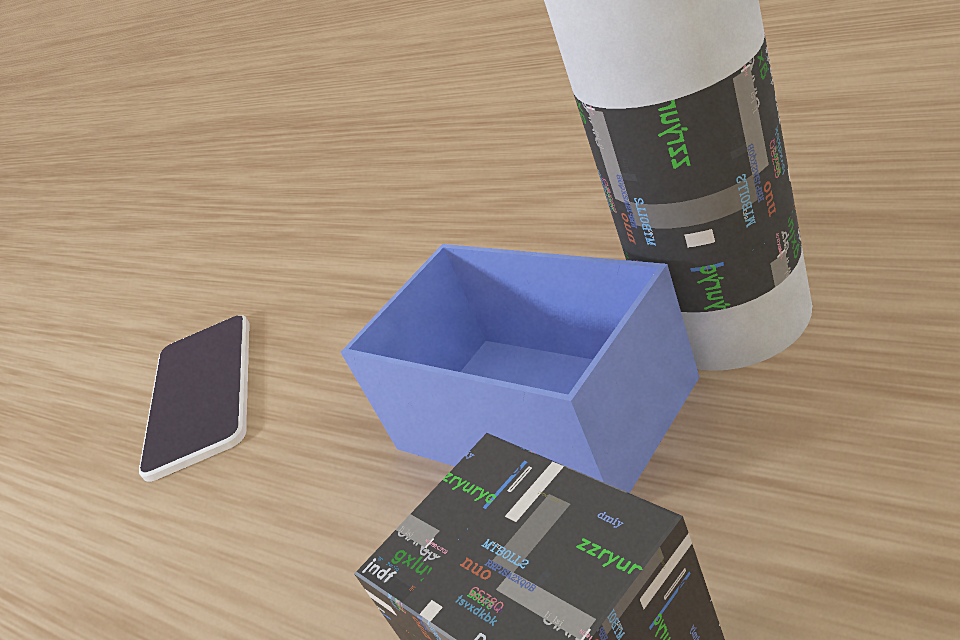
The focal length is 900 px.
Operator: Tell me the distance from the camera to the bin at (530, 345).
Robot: approx. 20.8 inches
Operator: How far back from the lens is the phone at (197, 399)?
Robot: approx. 23.9 inches
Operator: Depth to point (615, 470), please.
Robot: approx. 16.2 inches
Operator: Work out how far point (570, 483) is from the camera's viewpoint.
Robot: approx. 10.6 inches
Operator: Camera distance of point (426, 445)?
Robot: approx. 19.0 inches
